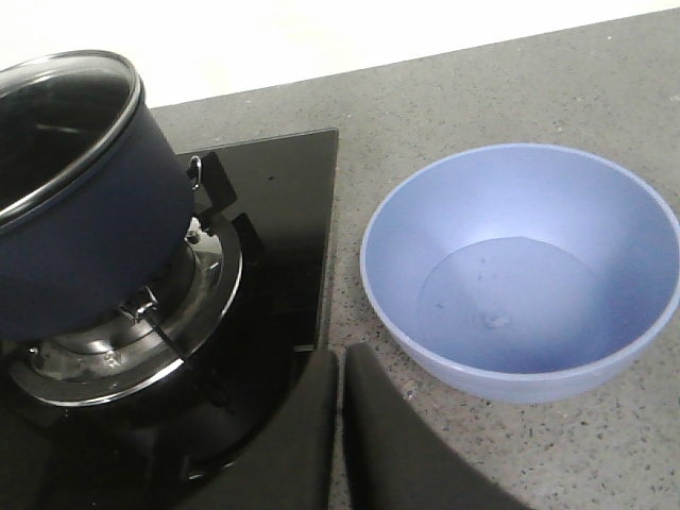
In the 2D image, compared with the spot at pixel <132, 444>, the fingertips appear higher.
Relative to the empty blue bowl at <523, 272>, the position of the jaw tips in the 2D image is lower.
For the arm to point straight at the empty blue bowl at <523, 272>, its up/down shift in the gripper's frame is 59 millimeters down.
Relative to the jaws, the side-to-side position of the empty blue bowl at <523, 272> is 113 millimeters right.
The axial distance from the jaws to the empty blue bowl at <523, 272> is 197 millimeters.
